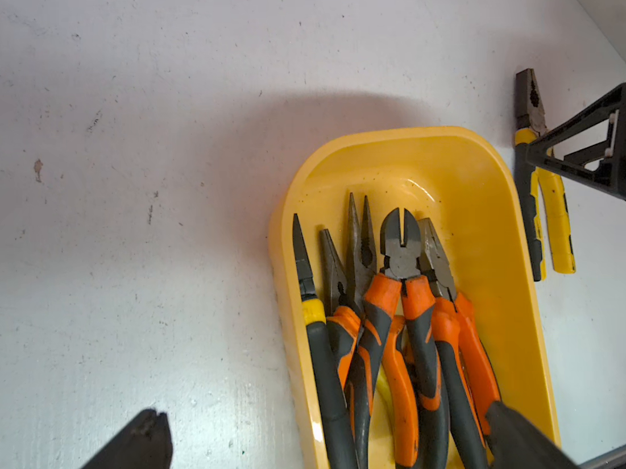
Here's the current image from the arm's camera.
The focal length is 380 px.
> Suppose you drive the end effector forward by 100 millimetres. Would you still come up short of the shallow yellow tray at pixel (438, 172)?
yes
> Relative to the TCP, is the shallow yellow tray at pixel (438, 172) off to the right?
yes
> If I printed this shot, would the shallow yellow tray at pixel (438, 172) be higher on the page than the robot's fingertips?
yes
